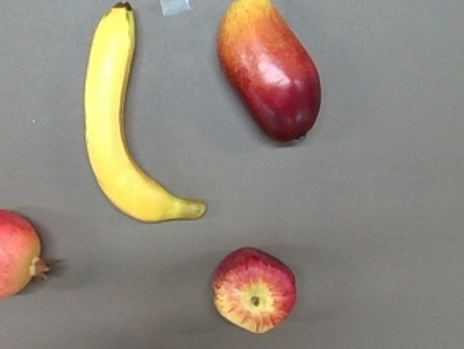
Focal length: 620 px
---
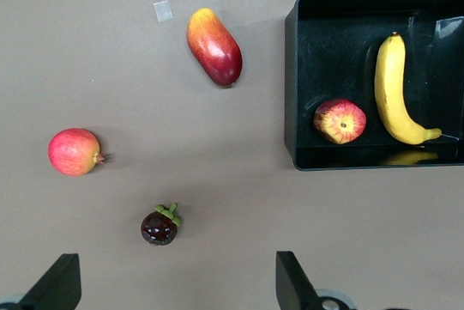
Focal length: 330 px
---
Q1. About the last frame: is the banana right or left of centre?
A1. right

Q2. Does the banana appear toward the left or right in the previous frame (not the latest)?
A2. left

